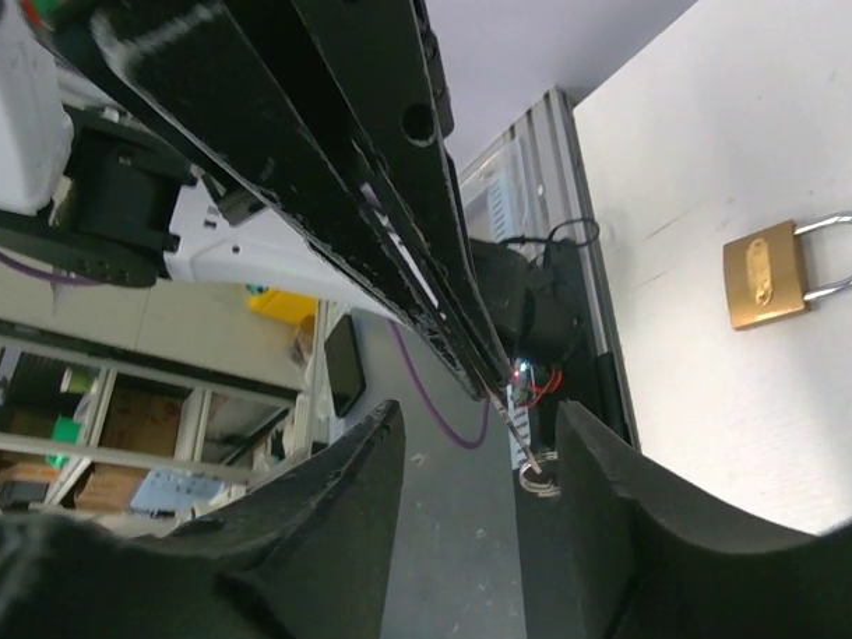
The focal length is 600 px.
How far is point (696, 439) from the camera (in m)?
0.43
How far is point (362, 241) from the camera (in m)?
0.14
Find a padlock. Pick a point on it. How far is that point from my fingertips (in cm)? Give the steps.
Where the fingertips would meet: at (481, 413), depth ≈ 14.9 cm
Padlock: at (767, 292), depth ≈ 40.3 cm
Ahead = object depth - fingertip depth = 40.3 - 14.9 = 25.4 cm
Right of the fingertips ≈ 18.9 cm
Down from the fingertips ≈ -5.0 cm
Straight-line distance = √(ahead² + right² + down²) = √(25.4² + 18.9² + (-5.0)²) = 32.1 cm
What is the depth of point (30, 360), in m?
2.37
